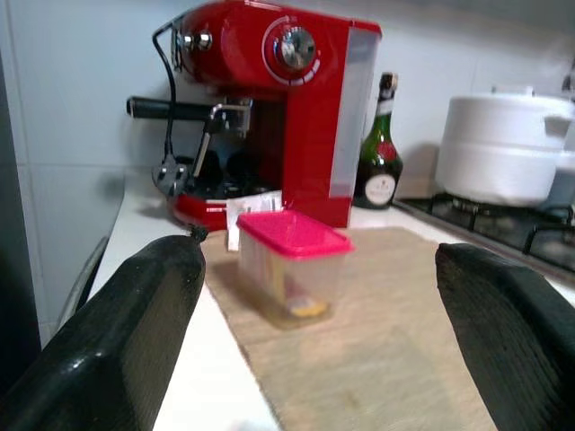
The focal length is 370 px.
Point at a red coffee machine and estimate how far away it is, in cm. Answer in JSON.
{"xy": [290, 69], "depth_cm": 43.1}
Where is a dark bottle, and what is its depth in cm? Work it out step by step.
Pixel: (380, 166)
Edges: (373, 208), (395, 74)
Size in the image = sqrt((395 - 373)^2 + (208 - 74)^2) = 136 px
Actual size: about 23.6 cm
Distance from the camera = focal length * actual size / size in the image = 370 * 23.6 / 136 = 64.2 cm
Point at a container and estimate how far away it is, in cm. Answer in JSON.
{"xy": [292, 255], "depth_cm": 25.3}
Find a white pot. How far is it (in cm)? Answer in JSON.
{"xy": [501, 154], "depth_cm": 57.8}
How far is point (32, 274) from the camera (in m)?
0.598
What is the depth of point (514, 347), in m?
0.067
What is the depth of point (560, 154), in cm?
58.6
